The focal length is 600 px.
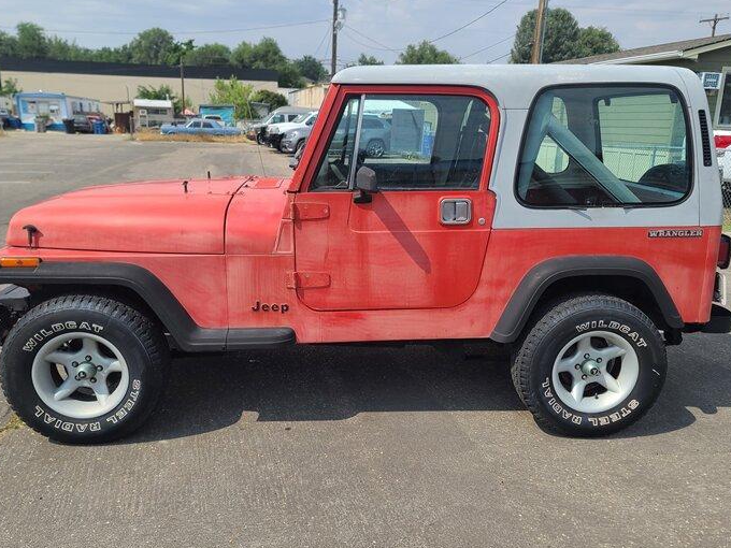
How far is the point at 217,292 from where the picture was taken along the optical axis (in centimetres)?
328

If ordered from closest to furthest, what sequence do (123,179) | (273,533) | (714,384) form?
(273,533), (714,384), (123,179)

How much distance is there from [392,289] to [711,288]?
184 cm

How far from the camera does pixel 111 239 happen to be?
10.6 ft

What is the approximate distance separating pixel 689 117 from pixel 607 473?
1.97m

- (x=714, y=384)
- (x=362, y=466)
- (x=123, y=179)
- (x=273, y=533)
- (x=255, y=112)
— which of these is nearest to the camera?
(x=273, y=533)

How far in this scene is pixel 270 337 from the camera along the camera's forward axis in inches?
130

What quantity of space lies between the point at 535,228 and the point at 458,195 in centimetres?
47

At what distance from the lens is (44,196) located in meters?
12.7

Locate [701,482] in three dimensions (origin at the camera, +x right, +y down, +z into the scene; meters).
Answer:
(1.70, 1.06, 3.12)

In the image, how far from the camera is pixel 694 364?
4631 mm

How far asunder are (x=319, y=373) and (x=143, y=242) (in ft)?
5.32

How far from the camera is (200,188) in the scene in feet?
12.7

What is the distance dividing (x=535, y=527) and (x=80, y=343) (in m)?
2.58

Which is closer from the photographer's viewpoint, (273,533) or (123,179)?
(273,533)

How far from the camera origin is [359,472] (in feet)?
10.3

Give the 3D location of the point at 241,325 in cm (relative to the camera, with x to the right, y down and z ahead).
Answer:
(-69, 28, 333)

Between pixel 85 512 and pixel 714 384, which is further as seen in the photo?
pixel 714 384

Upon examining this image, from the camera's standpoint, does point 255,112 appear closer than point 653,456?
No

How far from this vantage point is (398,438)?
345 centimetres

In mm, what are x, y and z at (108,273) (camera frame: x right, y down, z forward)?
(-1358, -3, 3143)

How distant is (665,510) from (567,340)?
3.09 feet

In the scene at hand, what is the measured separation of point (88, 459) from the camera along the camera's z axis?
3199 mm
